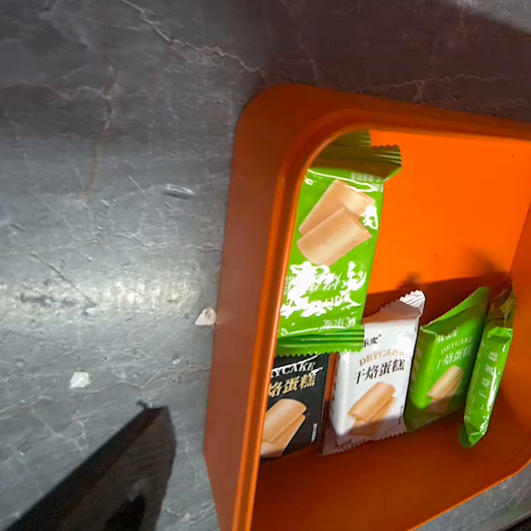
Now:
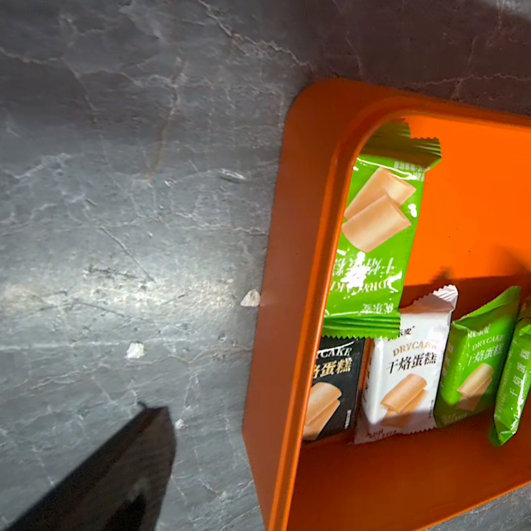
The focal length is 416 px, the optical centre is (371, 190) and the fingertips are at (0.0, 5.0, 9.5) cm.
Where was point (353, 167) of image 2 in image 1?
[305, 182]
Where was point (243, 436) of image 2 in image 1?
[204, 456]
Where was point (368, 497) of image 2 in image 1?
[337, 509]
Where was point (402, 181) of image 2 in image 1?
[359, 193]
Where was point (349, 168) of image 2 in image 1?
[298, 185]
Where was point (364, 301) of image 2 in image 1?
[325, 317]
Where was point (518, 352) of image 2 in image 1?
[486, 355]
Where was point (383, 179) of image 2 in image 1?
[339, 191]
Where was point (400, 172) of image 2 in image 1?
[358, 183]
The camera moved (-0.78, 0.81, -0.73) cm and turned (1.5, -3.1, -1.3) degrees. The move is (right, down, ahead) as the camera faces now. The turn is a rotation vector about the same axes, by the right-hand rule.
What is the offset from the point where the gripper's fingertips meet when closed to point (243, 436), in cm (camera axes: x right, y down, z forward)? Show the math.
In image 1: (204, 456)
Lens distortion: small
With the camera's turn undone = (204, 456) rotated by (-1.5, 3.1, 1.3) degrees = (221, 462)
Disparity in y = 462 − 436 = 26 px
Pixels from centre = 462 − 190 = 272 px
Depth = (focal length × move down − pixels from centre × move ahead) ÷ disparity = (416 × 0.81 − 272 × (-0.73)) ÷ 26 = (336.96 − (-198.56)) ÷ 26 = 535.52 ÷ 26 = 20.6 cm
Right of the camera ≈ -6.4 cm
Down from the camera ≈ 11.4 cm
From the fingertips = (right, down, depth) − fingertips = (-6.4, 11.4, 20.6) − (0.0, 5.0, 9.5) = (-6.4, 6.4, 11.1) cm
Between the fingers? no
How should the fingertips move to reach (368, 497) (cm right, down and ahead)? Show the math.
In image 1: (337, 509)
Lens distortion: small
With the camera's turn undone = (337, 509) rotated by (-1.5, 3.1, 1.3) degrees = (352, 525)
Disparity in y = 525 − 497 = 28 px
Pixels from centre = 525 − 190 = 335 px
Depth = (focal length × move down − pixels from centre × move ahead) ÷ disparity = (416 × 0.81 − 335 × (-0.73)) ÷ 28 = (336.96 − (-244.55)) ÷ 28 = 581.51 ÷ 28 = 20.8 cm
Right of the camera ≈ -0.2 cm
Down from the camera ≈ 14.4 cm
From the fingertips = (right, down, depth) − fingertips = (-0.2, 14.4, 20.8) − (0.0, 5.0, 9.5) = (-0.2, 9.4, 11.3) cm
Between the fingers? no
